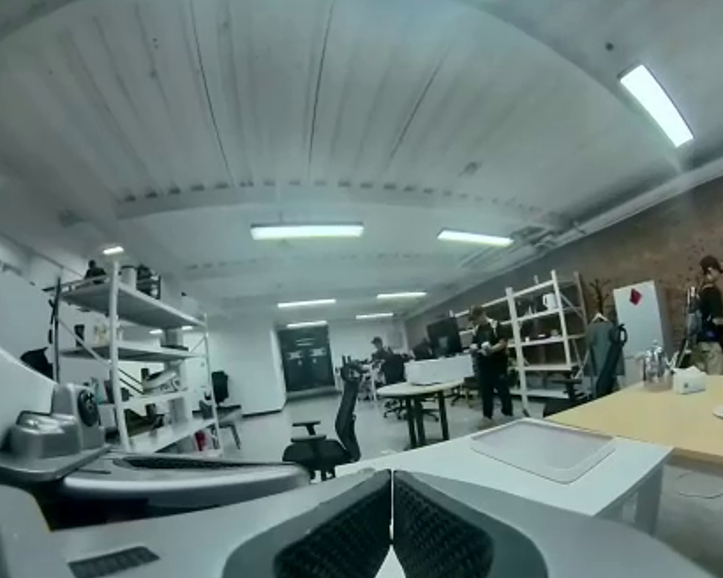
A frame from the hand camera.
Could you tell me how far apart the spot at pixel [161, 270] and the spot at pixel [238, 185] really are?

Approx. 1.94 m.

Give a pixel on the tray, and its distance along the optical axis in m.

[544, 450], 0.54 m

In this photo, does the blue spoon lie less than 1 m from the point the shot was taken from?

The camera can't see the blue spoon from here.

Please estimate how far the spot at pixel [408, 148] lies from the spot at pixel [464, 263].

Approx. 3.12 m.

